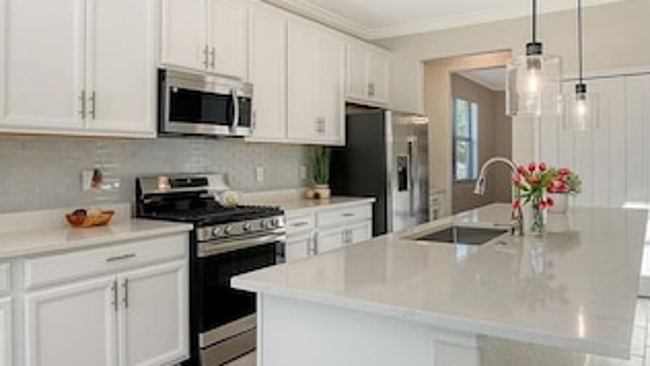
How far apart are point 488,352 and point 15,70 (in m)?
2.41

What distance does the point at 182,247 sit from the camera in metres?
2.93

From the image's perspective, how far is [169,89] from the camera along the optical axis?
3.06 metres

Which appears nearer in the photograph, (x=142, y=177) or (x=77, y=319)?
(x=77, y=319)

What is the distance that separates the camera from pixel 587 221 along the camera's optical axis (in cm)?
282

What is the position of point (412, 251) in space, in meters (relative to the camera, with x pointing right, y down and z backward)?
(0.35, 0.26, -1.93)

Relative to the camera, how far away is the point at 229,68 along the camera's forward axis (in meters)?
3.52

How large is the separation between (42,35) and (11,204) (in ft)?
2.92

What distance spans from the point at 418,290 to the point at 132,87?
2232mm

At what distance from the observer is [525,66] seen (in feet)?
6.99

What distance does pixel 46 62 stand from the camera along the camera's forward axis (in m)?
2.56

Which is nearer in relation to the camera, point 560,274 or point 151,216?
point 560,274

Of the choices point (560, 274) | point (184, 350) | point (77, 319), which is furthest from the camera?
point (184, 350)

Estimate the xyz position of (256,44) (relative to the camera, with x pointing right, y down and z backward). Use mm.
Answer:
(-498, -1041, -3742)

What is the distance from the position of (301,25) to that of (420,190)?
1965 mm

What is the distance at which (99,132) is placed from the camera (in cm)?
279

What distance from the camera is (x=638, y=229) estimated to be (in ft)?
8.18

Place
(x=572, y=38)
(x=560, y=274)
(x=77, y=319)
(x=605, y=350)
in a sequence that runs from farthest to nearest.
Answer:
(x=572, y=38) → (x=77, y=319) → (x=560, y=274) → (x=605, y=350)

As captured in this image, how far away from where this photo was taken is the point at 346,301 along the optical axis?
1.29 metres

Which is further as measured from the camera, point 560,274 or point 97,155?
point 97,155

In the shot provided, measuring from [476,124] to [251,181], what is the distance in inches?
205

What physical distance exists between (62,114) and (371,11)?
3079 mm

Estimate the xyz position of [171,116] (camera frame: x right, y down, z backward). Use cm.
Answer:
(-91, -41, -309)
